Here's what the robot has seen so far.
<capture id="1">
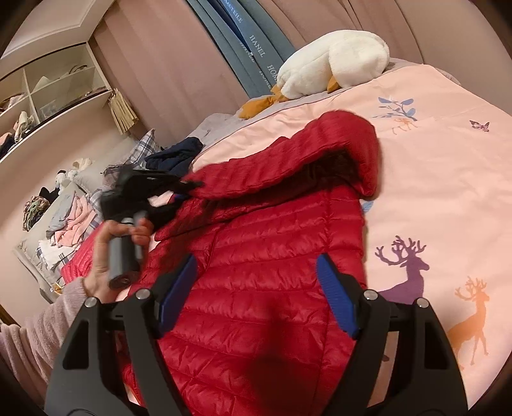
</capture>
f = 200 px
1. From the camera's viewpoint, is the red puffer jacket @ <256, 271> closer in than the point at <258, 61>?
Yes.
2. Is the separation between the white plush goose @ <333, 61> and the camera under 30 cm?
No.
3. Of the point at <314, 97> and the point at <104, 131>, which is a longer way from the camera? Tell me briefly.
The point at <104, 131>, by depth.
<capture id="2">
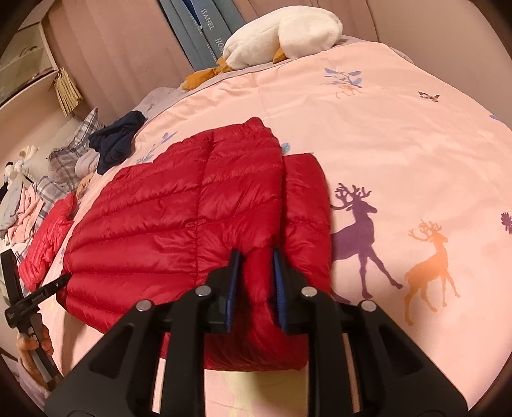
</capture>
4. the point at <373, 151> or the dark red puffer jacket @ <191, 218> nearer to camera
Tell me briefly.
Pretty sure it's the dark red puffer jacket @ <191, 218>.
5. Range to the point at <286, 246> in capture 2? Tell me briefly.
Approximately 12.4 cm.
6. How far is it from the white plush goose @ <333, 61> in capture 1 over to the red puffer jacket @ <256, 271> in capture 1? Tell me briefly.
Just about 66.2 cm.
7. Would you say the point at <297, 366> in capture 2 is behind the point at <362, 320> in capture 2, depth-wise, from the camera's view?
Yes.
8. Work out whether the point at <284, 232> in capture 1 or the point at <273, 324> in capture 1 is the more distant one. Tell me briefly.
The point at <284, 232> in capture 1 is deeper.
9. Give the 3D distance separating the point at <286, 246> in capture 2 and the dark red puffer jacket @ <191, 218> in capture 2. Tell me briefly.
7.2 cm
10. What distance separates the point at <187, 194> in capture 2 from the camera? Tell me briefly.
Estimated at 15.6 cm.
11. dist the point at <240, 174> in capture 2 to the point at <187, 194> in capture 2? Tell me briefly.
About 4.7 cm.
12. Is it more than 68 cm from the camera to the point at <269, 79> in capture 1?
Yes.
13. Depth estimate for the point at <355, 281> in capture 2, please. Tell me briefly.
Looks like 12.3 cm.
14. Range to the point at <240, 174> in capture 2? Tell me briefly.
It's about 15.5 cm away.
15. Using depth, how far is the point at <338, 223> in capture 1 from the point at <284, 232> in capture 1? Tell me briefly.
The distance is about 6.5 cm.
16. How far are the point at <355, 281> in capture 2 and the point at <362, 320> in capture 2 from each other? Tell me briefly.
7.7 cm
